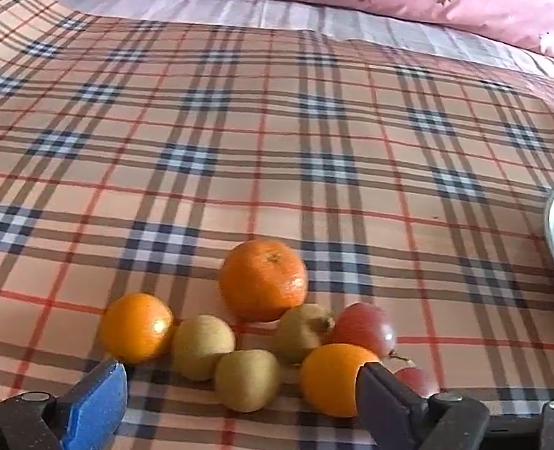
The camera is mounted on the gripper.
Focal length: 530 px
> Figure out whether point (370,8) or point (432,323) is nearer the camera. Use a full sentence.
Weighing point (432,323) against point (370,8) for camera distance, the nearer is point (432,323).
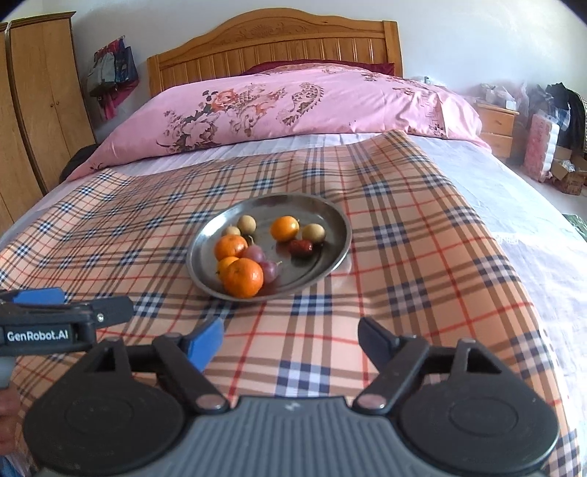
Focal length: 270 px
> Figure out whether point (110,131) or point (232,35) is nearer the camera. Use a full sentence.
Weighing point (232,35) against point (110,131) for camera distance, the nearer is point (232,35).
